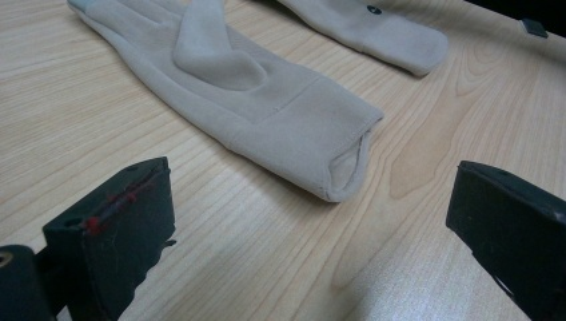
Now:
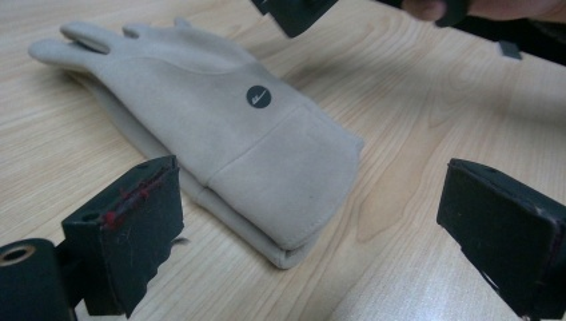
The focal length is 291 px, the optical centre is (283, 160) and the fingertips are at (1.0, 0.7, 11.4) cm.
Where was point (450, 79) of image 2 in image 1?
[475, 52]
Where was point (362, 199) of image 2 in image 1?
[393, 159]
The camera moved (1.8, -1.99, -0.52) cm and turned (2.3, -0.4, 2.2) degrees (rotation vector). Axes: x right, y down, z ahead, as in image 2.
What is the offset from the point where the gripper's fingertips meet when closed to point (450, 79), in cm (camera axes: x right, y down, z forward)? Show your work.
Match in image 1: (475, 52)
Lens distortion: small
Without the rotation = (475, 52) rotated by (-2.3, 0.4, -2.2) degrees = (471, 57)
Shift in y = 57 − 79 = -22 px
Pixels from centre = 57 − 160 = -103 px
Depth = (focal length × move down − pixels from centre × move ahead) / shift = (291 × (-1.99) − (-103) × (-0.52)) / (-22) = (-579.09 − 53.56) / (-22) = -632.65 / (-22) = 28.8 cm
Right of the camera ≈ 16.7 cm
Down from the camera ≈ -8.1 cm
From the fingertips = (right, down, depth) − fingertips = (16.7, -8.1, 28.8) − (1.0, 0.7, 11.4) = (15.7, -8.8, 17.4) cm
Between the fingers? no
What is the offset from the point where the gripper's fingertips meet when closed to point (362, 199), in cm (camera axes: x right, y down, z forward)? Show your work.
Match in image 1: (393, 159)
Lens distortion: small
Without the rotation = (393, 159) rotated by (-2.3, 0.4, -2.2) degrees = (395, 166)
Shift in x = 395 − 362 = 33 px
Pixels from centre = 395 − 283 = 112 px
Depth = (focal length × move right − pixels from centre × move ahead) / shift = (291 × 1.8 − 112 × (-0.52)) / 33 = (523.8 − (-58.24)) / 33 = 582.04 / 33 = 17.6 cm
Right of the camera = (x − centre x) × depth / focal length = (362 − 283) × 17.6 / 291 = 4.8 cm
Down from the camera = (y − centre y) × depth / focal length = (199 − 160) × 17.6 / 291 = 2.4 cm
From the fingertips = (right, down, depth) − fingertips = (4.8, 2.4, 17.6) − (1.0, 0.7, 11.4) = (3.8, 1.7, 6.2) cm
Between the fingers? no
